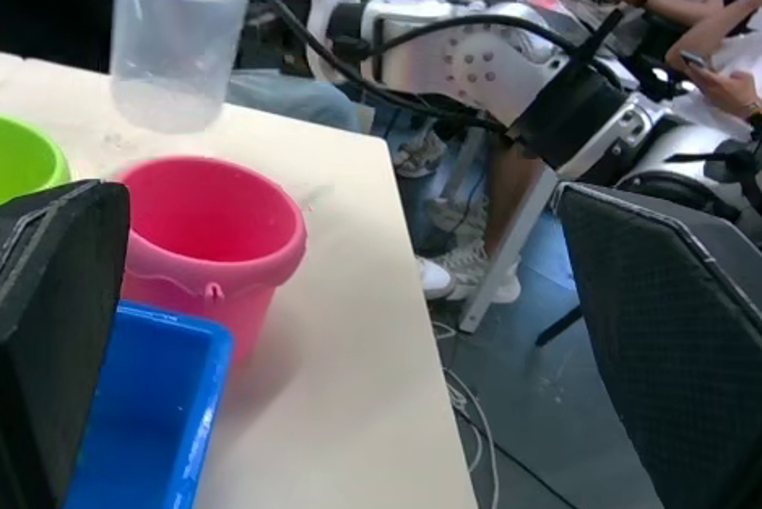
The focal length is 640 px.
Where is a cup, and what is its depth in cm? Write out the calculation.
Location: (181, 33)
Edges: (113, 34), (238, 39)
Apparent size = √((238 − 113)² + (39 − 34)²) = 125 px
Physical size ≈ 8.3 cm
Distance = focal length × physical size ÷ apparent size = 640 × 8.3 ÷ 125 = 42.5 cm
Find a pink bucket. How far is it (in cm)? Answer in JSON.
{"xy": [216, 233], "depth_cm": 37.9}
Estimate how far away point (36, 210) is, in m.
0.076
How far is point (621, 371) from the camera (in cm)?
8.2
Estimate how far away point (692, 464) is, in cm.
6.9
